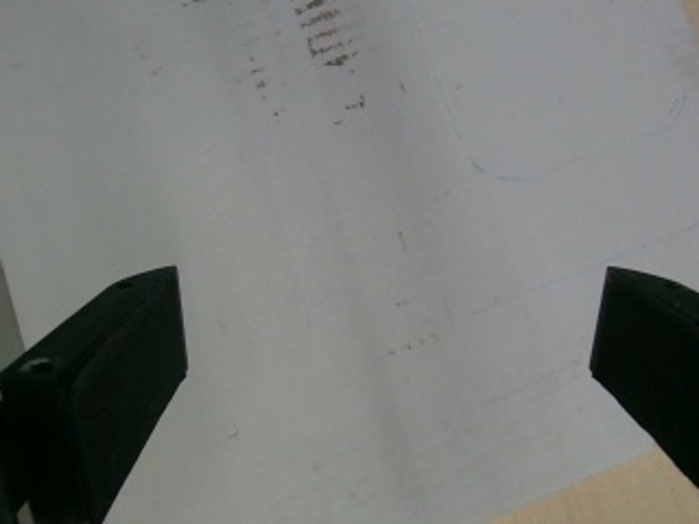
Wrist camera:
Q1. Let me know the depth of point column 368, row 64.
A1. 322 millimetres

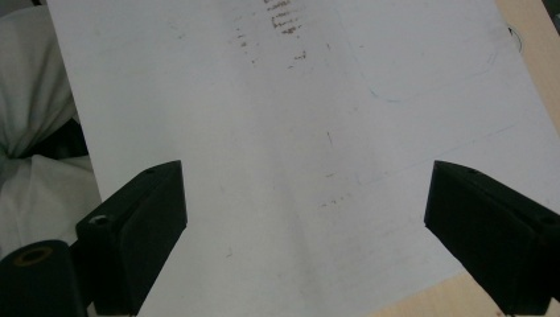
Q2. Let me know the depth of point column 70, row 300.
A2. 49 millimetres

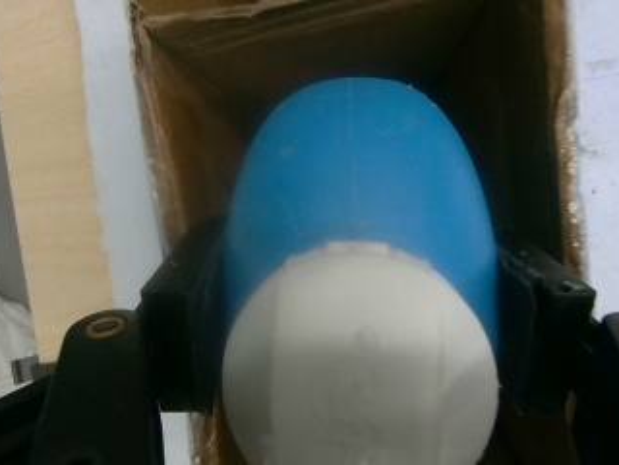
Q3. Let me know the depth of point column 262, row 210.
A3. 79 millimetres

